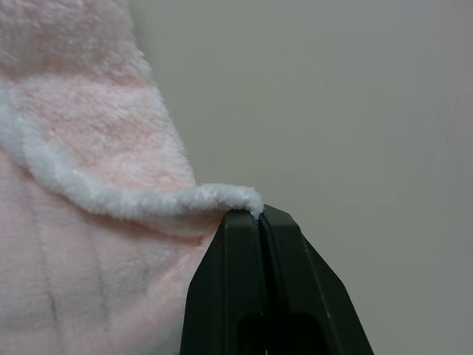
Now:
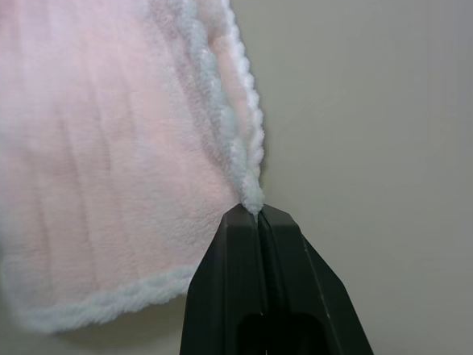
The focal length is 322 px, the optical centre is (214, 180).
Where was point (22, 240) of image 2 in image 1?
out of view
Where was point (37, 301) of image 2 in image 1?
out of view
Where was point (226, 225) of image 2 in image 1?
on the gripper
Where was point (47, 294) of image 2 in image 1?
out of view
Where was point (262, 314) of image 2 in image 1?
on the gripper
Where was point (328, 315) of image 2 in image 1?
on the gripper
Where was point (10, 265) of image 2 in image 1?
out of view
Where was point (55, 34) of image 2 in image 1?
out of view
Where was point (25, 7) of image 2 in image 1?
out of view
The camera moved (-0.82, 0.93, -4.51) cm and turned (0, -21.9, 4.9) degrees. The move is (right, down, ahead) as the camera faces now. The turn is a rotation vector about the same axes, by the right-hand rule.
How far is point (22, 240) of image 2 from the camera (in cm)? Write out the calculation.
Match in image 1: out of view, so can't triangulate
Depth by eye ≈ 10.5 cm
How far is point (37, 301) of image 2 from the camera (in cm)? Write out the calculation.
Match in image 1: out of view, so can't triangulate
Depth by eye ≈ 10.1 cm
